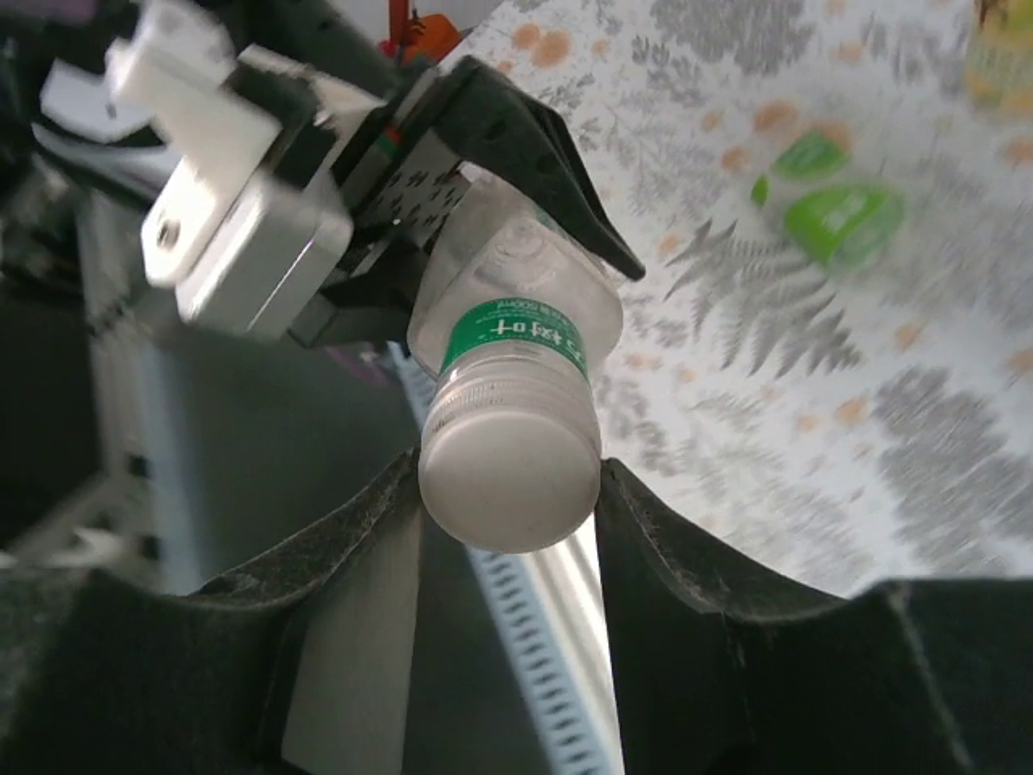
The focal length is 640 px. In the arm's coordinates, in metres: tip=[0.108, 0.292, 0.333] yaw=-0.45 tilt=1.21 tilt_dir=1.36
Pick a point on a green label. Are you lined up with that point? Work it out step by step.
Green label: at (504, 318)
Where the gripper would land if it went straight down: (512, 466)
Offset right in the image ~ 0.000 m
Offset up in the image ~ 0.034 m
Image right, in the arm's axes = (cos(yaw), sin(yaw)) = (cos(-0.45), sin(-0.45)) = (0.900, -0.435)
Image up, in the arm's axes = (-sin(yaw), cos(yaw)) = (0.435, 0.900)
Move = offset right * image right + offset up * image up = 0.000 * (0.900, -0.435) + 0.034 * (0.435, 0.900) = (0.015, 0.031) m
New position = tip + move = (0.108, 0.292) + (0.015, 0.031) = (0.123, 0.323) m
Length of the move = sqrt(0.015**2 + 0.031**2) = 0.034 m
Lined up (within 0.02 m)? 0.034 >= 0.02, so no
